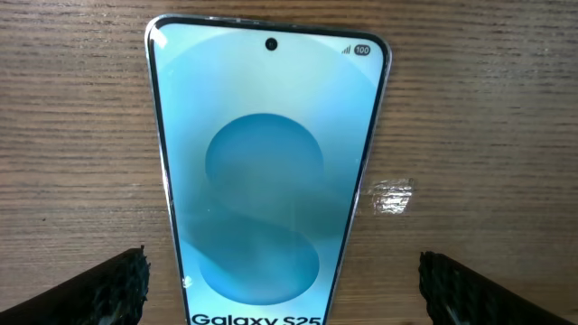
the phone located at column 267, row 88 from fingertips, gripper axes: 0.01m to the left, 0.05m up, 0.02m forward
